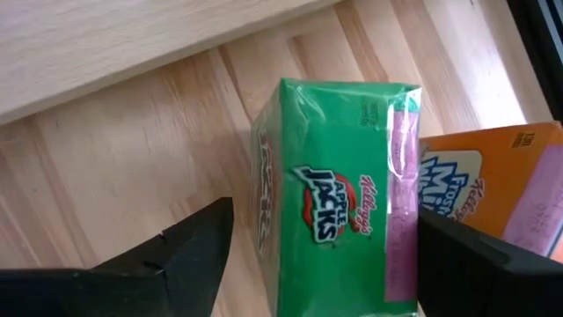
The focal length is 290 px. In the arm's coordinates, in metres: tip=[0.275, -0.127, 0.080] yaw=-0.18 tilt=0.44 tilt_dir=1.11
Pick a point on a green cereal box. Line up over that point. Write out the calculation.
Green cereal box: at (339, 219)
Spot straight below the gripper: (314, 208)
Gap right in the picture ≈ 0.000 m
Gap up in the picture ≈ 0.000 m
Picture right, in the arm's axes = (cos(yaw), sin(yaw)) = (cos(-0.18), sin(-0.18)) = (0.984, -0.179)
Picture up, in the arm's axes = (-sin(yaw), cos(yaw)) = (0.179, 0.984)
Move = gap right × picture right + gap up × picture up = 0.000 × (0.984, -0.179) + 0.000 × (0.179, 0.984) = (0.000, 0.000) m
Goal = tip + move = (0.275, -0.127) + (0.000, 0.000) = (0.275, -0.127) m
Distance to move = √(0.000² + 0.000²) = 0.000 m
Lined up already (within 0.02 m)? 0.000 < 0.02, so yes
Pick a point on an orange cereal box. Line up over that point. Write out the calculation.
Orange cereal box: at (493, 194)
Spot straight below the gripper: (314, 208)
Gap right in the picture ≈ 0.060 m
Gap up in the picture ≈ 0.006 m
Picture right, in the arm's axes = (cos(yaw), sin(yaw)) = (cos(-0.18), sin(-0.18)) = (0.984, -0.179)
Picture up, in the arm's axes = (-sin(yaw), cos(yaw)) = (0.179, 0.984)
Move = gap right × picture right + gap up × picture up = 0.060 × (0.984, -0.179) + 0.006 × (0.179, 0.984) = (0.060, -0.005) m
Goal = tip + move = (0.275, -0.127) + (0.060, -0.005) = (0.335, -0.132) m
Distance to move = √(0.060² + (-0.005)²) = 0.060 m
Lined up already (within 0.02 m)? 0.060 ≥ 0.02, so no
